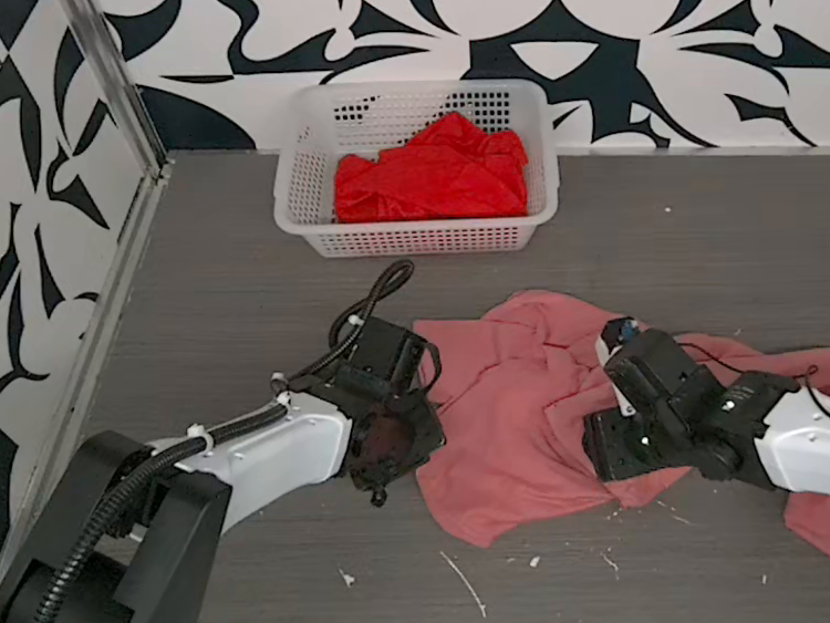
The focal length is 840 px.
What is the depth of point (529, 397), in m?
0.952
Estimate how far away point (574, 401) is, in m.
0.928
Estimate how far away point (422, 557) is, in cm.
87.1
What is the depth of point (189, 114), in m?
1.229
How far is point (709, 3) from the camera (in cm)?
109.4
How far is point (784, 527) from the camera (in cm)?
87.7
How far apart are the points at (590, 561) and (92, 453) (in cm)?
54.1
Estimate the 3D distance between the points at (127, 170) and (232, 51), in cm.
27.2
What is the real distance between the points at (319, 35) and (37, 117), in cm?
35.7
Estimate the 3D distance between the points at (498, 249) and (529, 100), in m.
0.230
